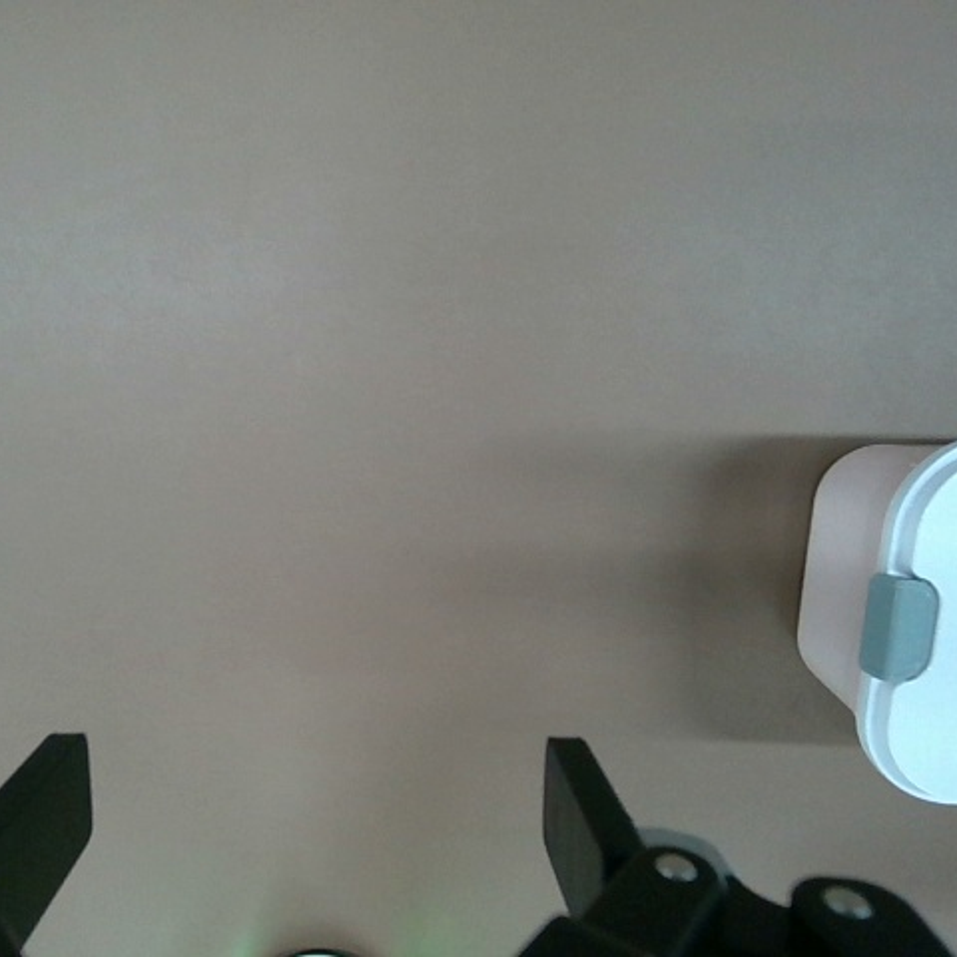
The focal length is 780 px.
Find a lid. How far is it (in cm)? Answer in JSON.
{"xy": [928, 652], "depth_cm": 46.5}
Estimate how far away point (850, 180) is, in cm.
57.1
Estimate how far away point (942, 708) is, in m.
0.47
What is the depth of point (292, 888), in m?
0.69
